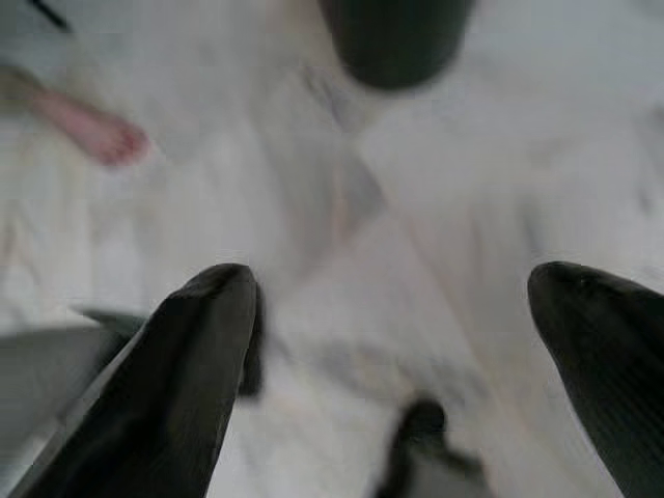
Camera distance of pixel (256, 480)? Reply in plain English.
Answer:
Close to 25.7 inches.
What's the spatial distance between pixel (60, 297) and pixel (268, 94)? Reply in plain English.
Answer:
My estimate is 22.7 inches.
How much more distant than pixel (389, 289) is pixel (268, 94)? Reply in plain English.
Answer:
Roughly 6.0 inches.
